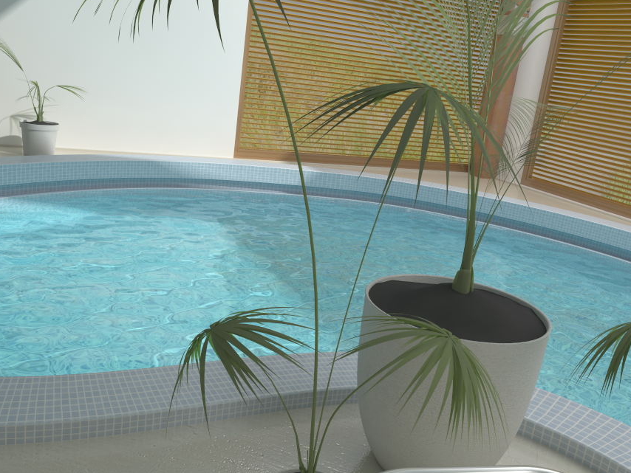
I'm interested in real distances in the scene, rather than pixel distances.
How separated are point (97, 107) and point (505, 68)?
23.0 feet

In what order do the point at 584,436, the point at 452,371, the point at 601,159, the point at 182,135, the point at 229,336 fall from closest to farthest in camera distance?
1. the point at 452,371
2. the point at 229,336
3. the point at 584,436
4. the point at 182,135
5. the point at 601,159

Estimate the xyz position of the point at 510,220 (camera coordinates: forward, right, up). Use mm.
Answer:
(8178, 2447, 203)

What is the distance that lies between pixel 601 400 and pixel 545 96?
7021mm

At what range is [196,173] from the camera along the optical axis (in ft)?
26.1

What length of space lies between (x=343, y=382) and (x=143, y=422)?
2.87ft

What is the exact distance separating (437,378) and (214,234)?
4901 millimetres

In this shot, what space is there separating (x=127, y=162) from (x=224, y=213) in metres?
1.37

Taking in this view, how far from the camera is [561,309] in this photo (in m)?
5.33

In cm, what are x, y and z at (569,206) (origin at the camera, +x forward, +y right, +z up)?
(883, 343, 41)

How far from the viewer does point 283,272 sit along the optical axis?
17.5 feet

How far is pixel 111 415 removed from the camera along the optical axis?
240 cm

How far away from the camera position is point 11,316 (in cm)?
388

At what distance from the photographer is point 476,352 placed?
6.68 feet

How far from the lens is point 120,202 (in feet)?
22.6

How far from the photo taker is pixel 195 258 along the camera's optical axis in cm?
538

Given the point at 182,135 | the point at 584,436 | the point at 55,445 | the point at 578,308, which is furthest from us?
the point at 182,135

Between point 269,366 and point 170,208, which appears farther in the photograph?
point 170,208

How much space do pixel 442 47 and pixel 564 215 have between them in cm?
632

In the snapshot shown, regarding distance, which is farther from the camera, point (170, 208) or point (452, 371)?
point (170, 208)

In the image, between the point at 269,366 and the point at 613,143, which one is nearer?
the point at 269,366

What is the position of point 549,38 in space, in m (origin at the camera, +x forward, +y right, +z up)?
(9.72, 3.48, 2.96)

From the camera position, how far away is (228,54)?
8475 mm
